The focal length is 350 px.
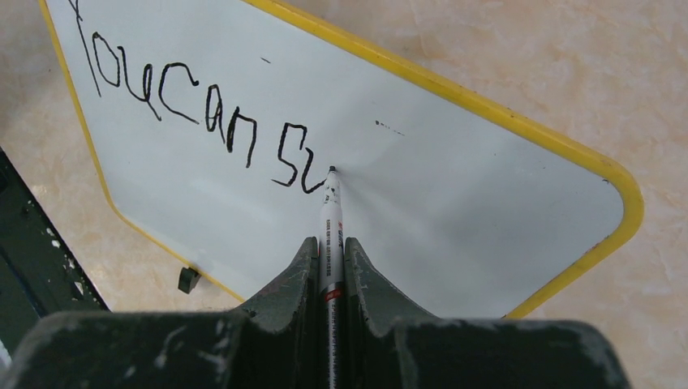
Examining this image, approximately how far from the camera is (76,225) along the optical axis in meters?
0.407

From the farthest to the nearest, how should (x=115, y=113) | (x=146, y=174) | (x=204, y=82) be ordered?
(x=146, y=174)
(x=115, y=113)
(x=204, y=82)

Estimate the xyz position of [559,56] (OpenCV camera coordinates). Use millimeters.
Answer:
(222, -145, 358)

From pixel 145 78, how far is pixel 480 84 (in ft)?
1.009

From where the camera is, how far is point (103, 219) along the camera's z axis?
0.404 metres

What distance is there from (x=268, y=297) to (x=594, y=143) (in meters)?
0.382

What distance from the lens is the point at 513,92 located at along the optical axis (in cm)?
36.0

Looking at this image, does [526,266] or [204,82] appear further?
[204,82]

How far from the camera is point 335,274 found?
4.26 inches

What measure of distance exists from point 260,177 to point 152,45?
97mm

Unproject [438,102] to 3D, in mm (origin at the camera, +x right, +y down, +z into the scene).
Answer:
(38, -39, 143)

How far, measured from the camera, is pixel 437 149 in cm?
15.6

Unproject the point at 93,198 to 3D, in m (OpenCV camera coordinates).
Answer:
(-0.295, 0.002, 0.408)

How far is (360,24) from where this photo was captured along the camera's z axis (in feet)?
1.273

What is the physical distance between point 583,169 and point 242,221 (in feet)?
0.699

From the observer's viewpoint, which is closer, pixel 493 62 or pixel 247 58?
pixel 247 58

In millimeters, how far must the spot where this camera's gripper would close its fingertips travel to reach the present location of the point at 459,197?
63

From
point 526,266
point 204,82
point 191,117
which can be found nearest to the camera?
point 526,266

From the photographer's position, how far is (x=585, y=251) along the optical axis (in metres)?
0.151

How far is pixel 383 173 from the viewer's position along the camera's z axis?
17.7 centimetres

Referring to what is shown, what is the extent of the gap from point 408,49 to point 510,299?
0.288 metres

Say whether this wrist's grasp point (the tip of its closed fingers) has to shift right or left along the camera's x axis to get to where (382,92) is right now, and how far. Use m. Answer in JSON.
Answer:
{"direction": "right", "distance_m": 0.020}

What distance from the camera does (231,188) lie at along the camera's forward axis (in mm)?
244

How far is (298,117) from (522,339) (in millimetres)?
163

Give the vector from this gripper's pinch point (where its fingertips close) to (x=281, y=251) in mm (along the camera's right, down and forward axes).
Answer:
(-43, 20, 113)

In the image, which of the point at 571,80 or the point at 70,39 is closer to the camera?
the point at 70,39

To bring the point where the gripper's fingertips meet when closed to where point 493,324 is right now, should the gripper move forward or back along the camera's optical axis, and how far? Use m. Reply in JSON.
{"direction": "back", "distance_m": 0.116}
